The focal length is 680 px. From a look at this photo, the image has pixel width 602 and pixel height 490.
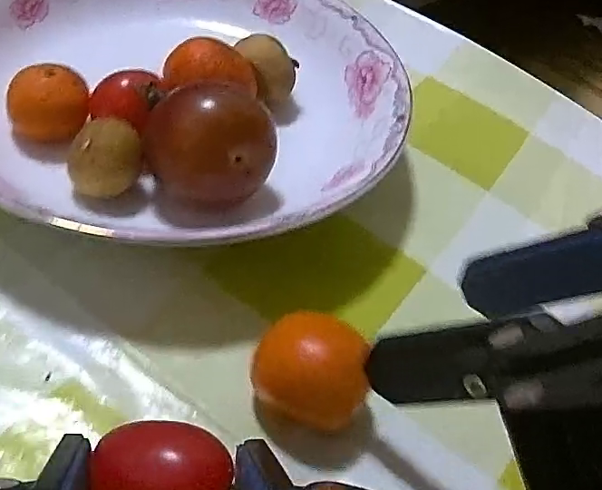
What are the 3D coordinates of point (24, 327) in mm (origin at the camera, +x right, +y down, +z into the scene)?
(-81, 24, 185)

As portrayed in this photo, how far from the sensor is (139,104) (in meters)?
0.217

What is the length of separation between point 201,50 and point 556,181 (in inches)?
6.27

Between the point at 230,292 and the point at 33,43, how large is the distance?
144mm

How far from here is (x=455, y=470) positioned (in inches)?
7.17

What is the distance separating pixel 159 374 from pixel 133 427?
0.045m

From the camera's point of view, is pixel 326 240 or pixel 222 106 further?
pixel 326 240

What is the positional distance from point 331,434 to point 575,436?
8.9 centimetres

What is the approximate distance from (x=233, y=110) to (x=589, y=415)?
140 mm

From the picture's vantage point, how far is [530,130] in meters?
0.301

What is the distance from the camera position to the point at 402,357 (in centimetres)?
16.3

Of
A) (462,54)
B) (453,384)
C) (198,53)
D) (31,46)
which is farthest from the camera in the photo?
(462,54)

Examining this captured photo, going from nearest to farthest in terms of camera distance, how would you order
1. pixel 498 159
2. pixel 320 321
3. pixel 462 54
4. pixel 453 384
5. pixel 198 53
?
1. pixel 453 384
2. pixel 320 321
3. pixel 198 53
4. pixel 498 159
5. pixel 462 54

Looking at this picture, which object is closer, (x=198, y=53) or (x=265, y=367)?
(x=265, y=367)

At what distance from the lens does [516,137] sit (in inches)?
11.65

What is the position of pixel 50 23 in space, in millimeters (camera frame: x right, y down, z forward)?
(-105, -99, 268)

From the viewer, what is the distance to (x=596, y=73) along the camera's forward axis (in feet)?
3.413

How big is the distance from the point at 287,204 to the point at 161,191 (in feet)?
0.138

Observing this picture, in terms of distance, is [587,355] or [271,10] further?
[271,10]

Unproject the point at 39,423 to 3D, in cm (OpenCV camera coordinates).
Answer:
(-6.9, 4.8, 16.5)

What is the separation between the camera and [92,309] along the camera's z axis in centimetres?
19.5

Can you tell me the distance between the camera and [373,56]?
0.265m

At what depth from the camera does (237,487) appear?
0.445ft
